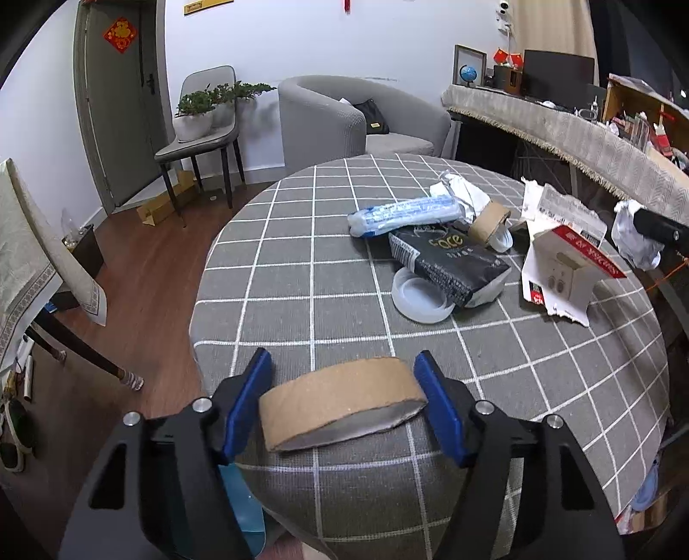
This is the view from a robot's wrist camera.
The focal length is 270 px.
**How far off is the point at x=373, y=166 from whoever took this picture (cm)? Just the number.**
32.4

**How far does the camera sit from the point at x=420, y=297 (cm)? Just the number.**
14.8

**Is the point at x=429, y=183 at a shallower depth than the point at x=175, y=296? Reply YES or NO.**
YES

**How far away does the point at x=406, y=298 sit from the point where this was shot (cm)? Just the number.**
14.8

**Please determine whether the point at x=148, y=301 is closer to the camera than the point at x=148, y=218. Reply YES or NO.**
YES

**how far apart the point at x=175, y=296 and the point at x=406, y=298
[cm] Just the number.**
97.5

**distance from the point at x=148, y=301 to the point at x=148, y=218 (cm)? Just the number.**
74.1

